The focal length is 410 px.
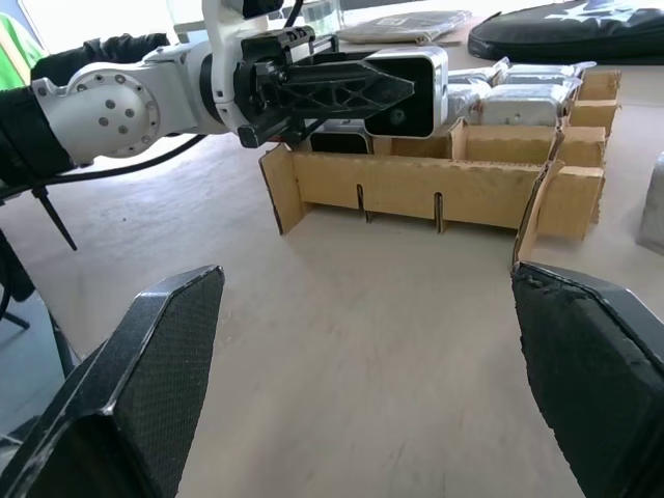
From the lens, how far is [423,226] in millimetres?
239

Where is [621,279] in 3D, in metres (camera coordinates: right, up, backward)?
(0.129, -0.014, -0.177)

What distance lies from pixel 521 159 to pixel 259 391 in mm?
176

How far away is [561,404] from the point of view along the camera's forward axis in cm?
7.6

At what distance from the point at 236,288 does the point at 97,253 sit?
131 mm

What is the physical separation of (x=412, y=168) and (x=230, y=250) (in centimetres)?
12.3

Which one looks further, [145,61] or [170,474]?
[145,61]

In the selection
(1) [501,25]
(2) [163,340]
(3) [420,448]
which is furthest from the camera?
(1) [501,25]

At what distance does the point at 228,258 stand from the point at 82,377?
19.5cm

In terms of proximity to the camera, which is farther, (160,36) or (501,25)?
(160,36)

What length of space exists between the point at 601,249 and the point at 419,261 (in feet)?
0.282

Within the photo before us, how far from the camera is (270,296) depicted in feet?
0.710

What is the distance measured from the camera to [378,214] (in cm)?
25.9

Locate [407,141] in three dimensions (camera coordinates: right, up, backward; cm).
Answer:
(4.7, 6.3, -24.0)

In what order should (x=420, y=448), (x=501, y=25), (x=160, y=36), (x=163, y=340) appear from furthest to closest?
(x=160, y=36)
(x=501, y=25)
(x=420, y=448)
(x=163, y=340)

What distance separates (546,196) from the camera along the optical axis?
0.600ft

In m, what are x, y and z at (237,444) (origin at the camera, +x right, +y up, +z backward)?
(-0.034, -0.073, -0.151)

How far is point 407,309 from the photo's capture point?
0.622ft

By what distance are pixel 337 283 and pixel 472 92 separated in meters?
0.142

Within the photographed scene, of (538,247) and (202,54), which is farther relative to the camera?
(202,54)

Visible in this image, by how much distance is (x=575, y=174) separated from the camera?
17.3cm

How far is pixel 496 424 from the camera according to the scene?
13.8cm

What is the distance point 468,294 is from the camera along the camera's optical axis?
0.622 ft
